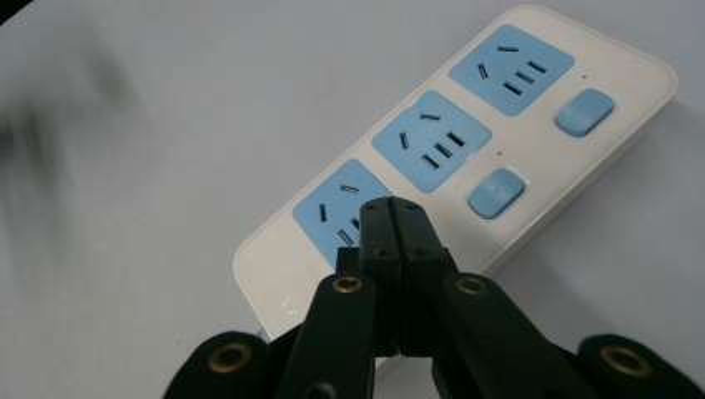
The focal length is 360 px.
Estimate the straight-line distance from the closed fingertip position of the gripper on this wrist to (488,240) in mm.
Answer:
36

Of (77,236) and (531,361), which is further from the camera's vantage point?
(77,236)

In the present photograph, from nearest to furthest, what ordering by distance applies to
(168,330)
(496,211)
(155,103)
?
(496,211)
(168,330)
(155,103)

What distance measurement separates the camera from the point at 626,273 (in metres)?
0.126

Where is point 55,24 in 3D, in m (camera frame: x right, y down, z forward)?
(-0.279, -0.165, 0.338)

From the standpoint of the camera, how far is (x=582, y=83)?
127 millimetres

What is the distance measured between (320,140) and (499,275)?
0.108m

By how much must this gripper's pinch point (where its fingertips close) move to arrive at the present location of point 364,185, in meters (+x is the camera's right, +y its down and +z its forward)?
(-0.004, -0.012, 0.026)

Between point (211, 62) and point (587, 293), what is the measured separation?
248 mm

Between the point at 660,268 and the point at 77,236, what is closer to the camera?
the point at 660,268

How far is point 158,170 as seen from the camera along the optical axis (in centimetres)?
22.0

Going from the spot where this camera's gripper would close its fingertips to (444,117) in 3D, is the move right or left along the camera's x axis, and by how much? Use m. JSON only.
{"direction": "right", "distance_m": 0.027}

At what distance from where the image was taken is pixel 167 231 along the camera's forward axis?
0.199 meters

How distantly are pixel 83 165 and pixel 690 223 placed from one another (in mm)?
327

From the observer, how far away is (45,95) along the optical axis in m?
0.295

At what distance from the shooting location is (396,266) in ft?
0.241

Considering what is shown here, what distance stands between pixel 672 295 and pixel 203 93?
0.254 m

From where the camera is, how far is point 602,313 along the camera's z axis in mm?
124

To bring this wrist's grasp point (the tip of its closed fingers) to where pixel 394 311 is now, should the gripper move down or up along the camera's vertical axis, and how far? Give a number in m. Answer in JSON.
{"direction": "down", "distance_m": 0.017}

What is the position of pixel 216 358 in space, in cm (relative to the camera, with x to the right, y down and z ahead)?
(-2.1, 2.4, 5.5)

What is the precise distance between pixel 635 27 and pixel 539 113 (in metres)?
0.081

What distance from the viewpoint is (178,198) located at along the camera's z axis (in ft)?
0.675

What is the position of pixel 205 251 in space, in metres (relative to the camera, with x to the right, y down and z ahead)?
(-0.075, 0.027, 0.186)

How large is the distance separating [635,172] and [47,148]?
36.0 cm

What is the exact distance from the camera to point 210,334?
166 mm

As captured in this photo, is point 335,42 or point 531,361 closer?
point 531,361

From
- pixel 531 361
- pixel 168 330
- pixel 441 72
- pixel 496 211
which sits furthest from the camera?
pixel 168 330
